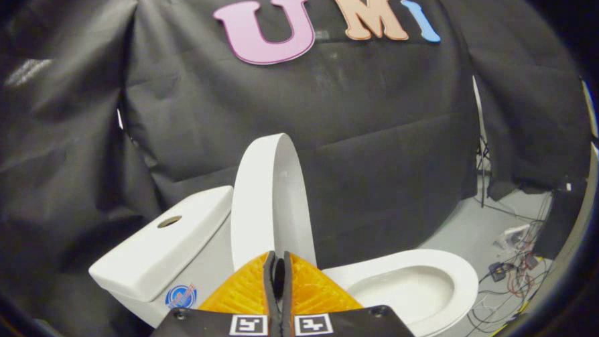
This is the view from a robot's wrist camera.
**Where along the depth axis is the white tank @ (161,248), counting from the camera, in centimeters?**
18.9 centimeters

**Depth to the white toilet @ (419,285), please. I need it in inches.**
14.5 inches

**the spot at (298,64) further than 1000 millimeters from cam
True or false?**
False

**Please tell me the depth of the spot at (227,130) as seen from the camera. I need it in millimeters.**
579 millimeters

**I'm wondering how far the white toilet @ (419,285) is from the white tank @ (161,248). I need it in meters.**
0.496 meters

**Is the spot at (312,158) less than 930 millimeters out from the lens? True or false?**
True

